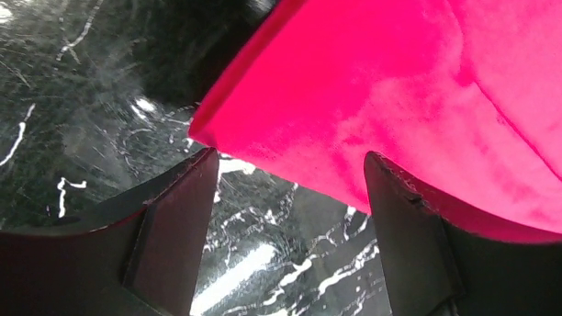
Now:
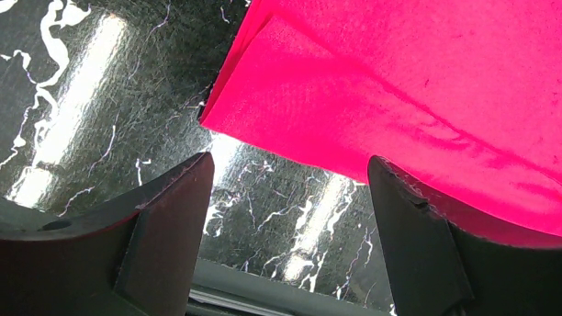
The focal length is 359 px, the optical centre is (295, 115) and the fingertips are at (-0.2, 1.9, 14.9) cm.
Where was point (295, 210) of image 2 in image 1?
[287, 267]
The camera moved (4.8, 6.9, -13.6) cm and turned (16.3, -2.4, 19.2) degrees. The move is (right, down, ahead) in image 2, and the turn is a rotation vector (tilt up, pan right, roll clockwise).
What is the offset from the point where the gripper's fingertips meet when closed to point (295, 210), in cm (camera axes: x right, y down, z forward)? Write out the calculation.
Match in image 1: (287, 267)
Lens distortion: small
Corrected for the turn = (287, 267) rotated by (-16.3, 2.4, -19.2) degrees = (381, 397)
Disparity in y = 397 - 210 = 187 px
Pixels from centre = 397 - 115 = 282 px
Depth = (focal length · move down - pixels from centre · move ahead) / disparity = (359 · 6.9 - 282 · (-13.6)) / 187 = (2477.1 - (-3835.2)) / 187 = 6312.3 / 187 = 33.8 cm
Right of the camera = (x - centre x) · depth / focal length = (295 - 295) · 33.8 / 359 = 0.0 cm
Down from the camera = (y - centre y) · depth / focal length = (210 - 115) · 33.8 / 359 = 8.9 cm
Offset = (right, down, depth) - fingertips = (0.0, 8.9, 33.8) - (-0.2, 1.9, 14.9) = (0.2, 7.0, 18.9) cm
Between the fingers? no
